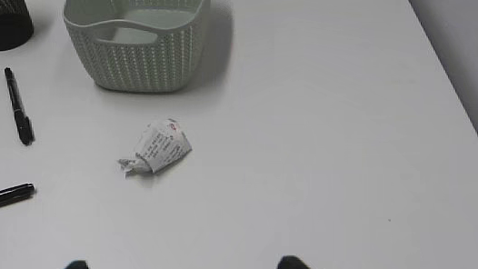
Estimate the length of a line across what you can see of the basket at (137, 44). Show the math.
True size ~ 13.6 cm
Opposite edges: (74, 45), (202, 45)
Size in the image = 202 - 74 = 128 px
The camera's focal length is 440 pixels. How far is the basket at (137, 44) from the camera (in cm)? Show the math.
Distance from the camera = focal length * true size / size in the image = 440 * 13.6 / 128 = 46.8 cm
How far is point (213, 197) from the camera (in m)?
0.42
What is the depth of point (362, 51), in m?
0.54
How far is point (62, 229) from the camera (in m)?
0.41
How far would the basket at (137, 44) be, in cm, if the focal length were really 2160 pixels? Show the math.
Distance from the camera = focal length * true size / size in the image = 2160 * 13.6 / 128 = 229.5 cm
